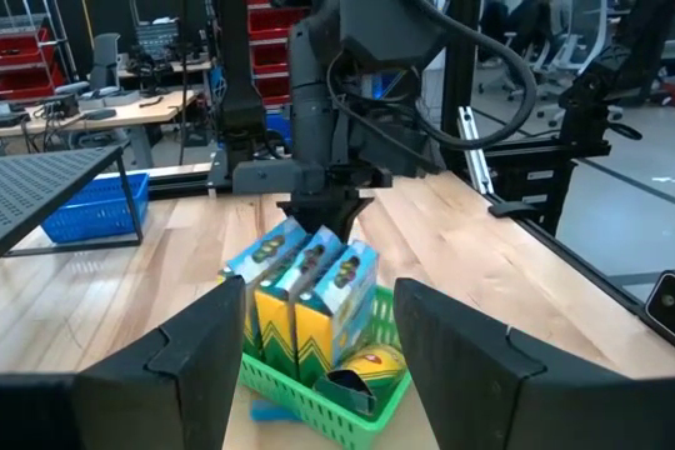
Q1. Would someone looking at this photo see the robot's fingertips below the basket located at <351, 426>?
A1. No

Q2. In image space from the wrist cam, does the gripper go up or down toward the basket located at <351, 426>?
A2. Down

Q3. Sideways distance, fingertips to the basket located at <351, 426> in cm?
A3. Right: 2.9 centimeters

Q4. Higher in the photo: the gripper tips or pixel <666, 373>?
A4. The gripper tips

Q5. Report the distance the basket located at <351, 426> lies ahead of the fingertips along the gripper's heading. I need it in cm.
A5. 8.9 centimeters

